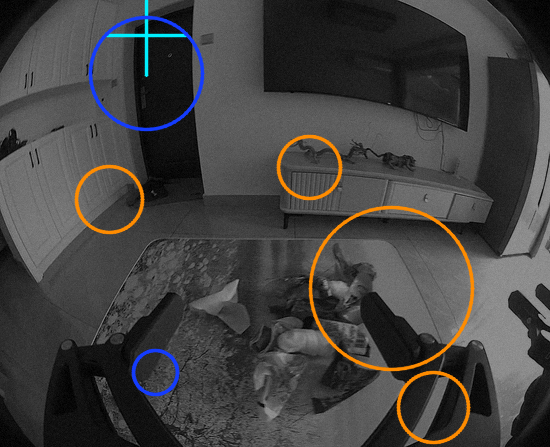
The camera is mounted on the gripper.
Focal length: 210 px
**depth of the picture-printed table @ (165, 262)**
39.6 cm

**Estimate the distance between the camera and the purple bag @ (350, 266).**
33.7 cm

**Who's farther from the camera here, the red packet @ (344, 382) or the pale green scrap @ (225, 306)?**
the pale green scrap

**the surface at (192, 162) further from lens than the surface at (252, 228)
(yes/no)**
yes

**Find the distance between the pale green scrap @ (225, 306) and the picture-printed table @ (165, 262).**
20.1 cm

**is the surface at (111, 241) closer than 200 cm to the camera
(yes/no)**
yes

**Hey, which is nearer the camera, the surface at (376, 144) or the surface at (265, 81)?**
the surface at (265, 81)

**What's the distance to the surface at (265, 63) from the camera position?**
92.6 cm

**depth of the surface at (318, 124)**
117.2 cm

